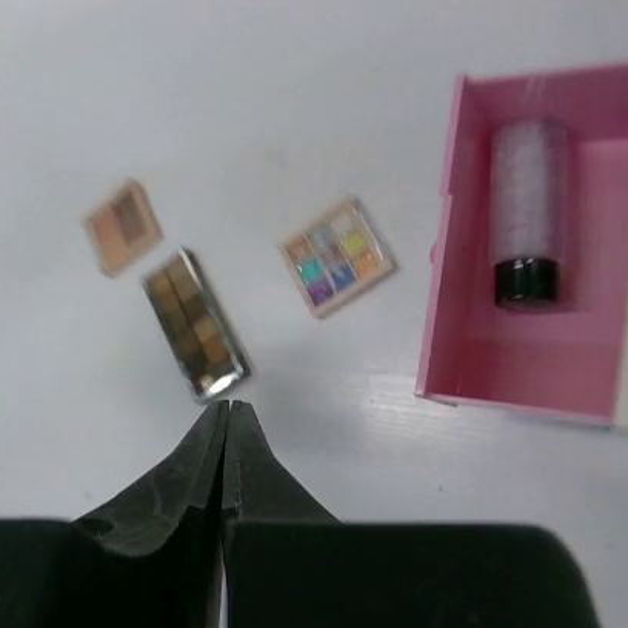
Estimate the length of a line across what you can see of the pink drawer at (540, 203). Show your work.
True size ≈ 16.0 cm
Opposite edges: (514, 409), (557, 71)
Size in pixels = √((557 - 514)² + (409 - 71)²) = 341 px
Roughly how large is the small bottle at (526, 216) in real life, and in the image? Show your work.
True size ≈ 9.4 cm
Opposite edges: (521, 309), (532, 120)
Size in pixels = √((532 - 521)² + (309 - 120)²) = 189 px
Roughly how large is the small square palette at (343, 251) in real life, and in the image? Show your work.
True size ≈ 6.8 cm
Opposite edges: (297, 282), (373, 233)
Size in pixels = √((373 - 297)² + (282 - 233)²) = 90 px
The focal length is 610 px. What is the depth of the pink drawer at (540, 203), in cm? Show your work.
Distance from the camera = focal length × true size / size in pixels = 610 × 16.0 / 341 = 28.6 cm
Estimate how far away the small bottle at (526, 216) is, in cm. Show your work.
Distance from the camera = focal length × true size / size in pixels = 610 × 9.4 / 189 = 30.3 cm
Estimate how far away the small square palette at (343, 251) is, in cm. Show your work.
Distance from the camera = focal length × true size / size in pixels = 610 × 6.8 / 90 = 46.1 cm
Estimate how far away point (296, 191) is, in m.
0.485
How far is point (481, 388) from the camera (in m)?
0.316
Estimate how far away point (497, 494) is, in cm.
38.2
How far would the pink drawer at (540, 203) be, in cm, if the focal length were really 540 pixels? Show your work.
Distance from the camera = focal length × true size / size in pixels = 540 × 16.0 / 341 = 25.3 cm
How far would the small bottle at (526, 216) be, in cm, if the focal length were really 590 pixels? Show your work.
Distance from the camera = focal length × true size / size in pixels = 590 × 9.4 / 189 = 29.3 cm
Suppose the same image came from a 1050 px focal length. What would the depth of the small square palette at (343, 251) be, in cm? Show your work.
Distance from the camera = focal length × true size / size in pixels = 1050 × 6.8 / 90 = 79.3 cm
